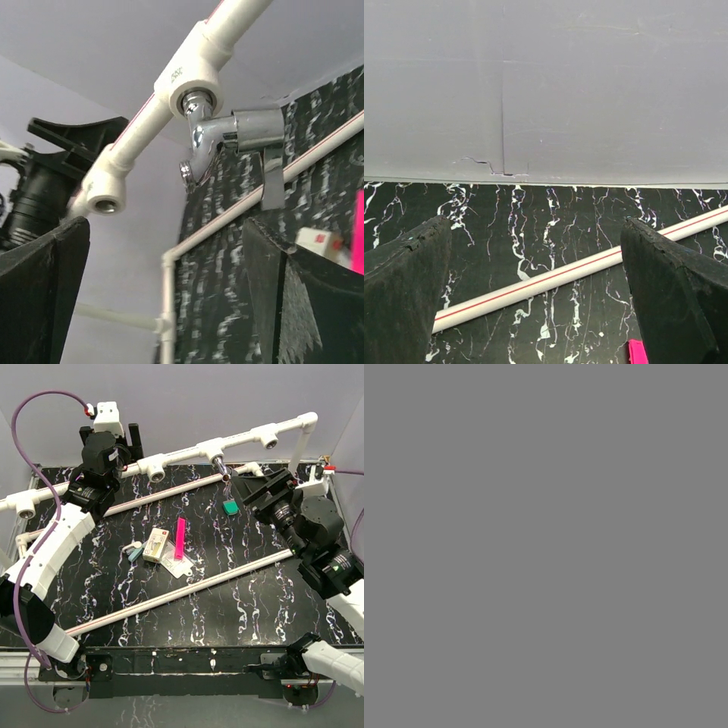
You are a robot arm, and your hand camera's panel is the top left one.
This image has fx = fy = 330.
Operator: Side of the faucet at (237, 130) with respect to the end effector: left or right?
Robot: right
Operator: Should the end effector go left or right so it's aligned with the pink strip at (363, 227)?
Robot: right
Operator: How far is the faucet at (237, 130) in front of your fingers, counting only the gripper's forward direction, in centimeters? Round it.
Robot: 6
